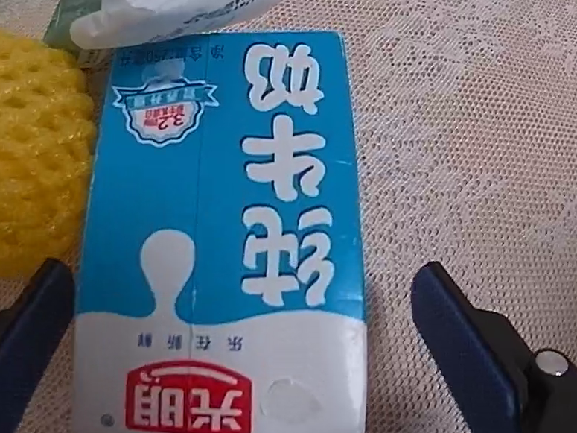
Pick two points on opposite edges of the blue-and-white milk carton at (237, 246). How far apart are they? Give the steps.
Actual size ≈ 6.2 cm
Endpoints: (82, 246), (362, 246)
Size in pixels = 362 - 82 = 280 px
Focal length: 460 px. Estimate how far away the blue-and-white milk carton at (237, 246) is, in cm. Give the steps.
Distance = focal length × actual size / size in pixels = 460 × 6.2 / 280 = 10.2 cm
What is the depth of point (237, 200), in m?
0.100
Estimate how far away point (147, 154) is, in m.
0.106
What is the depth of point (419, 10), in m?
0.173
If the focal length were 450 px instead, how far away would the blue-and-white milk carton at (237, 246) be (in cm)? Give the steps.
Distance = focal length × actual size / size in pixels = 450 × 6.2 / 280 = 10.0 cm
